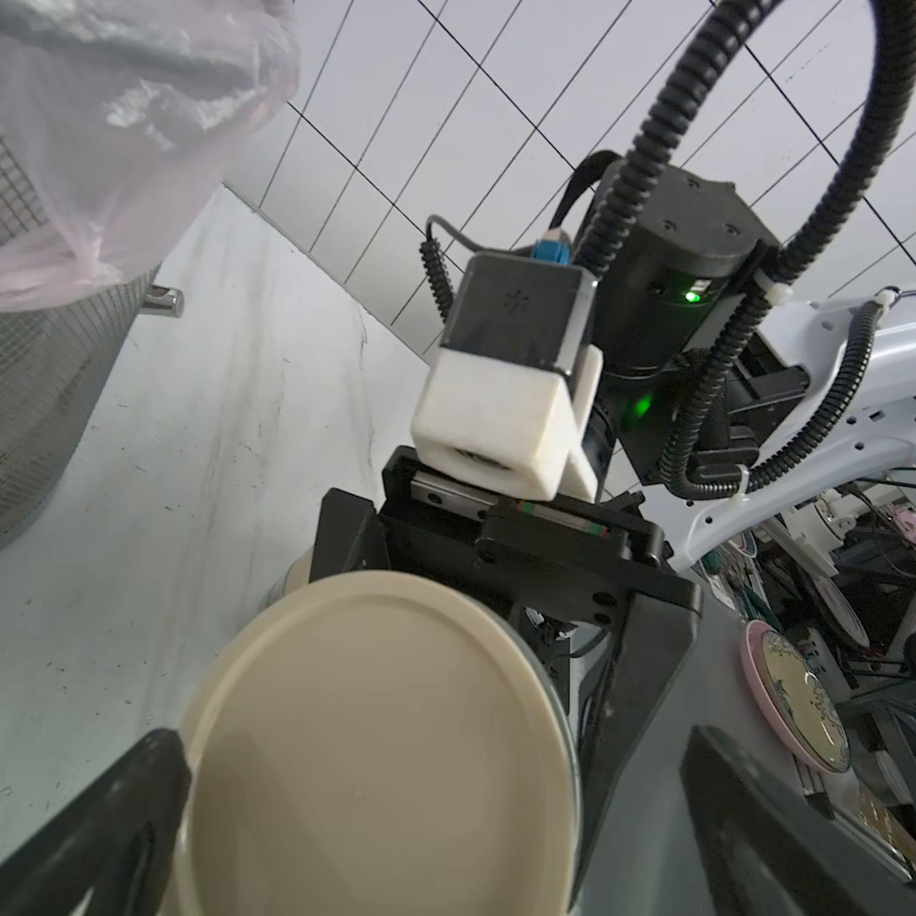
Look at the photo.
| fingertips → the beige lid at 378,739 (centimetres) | 1.0 |
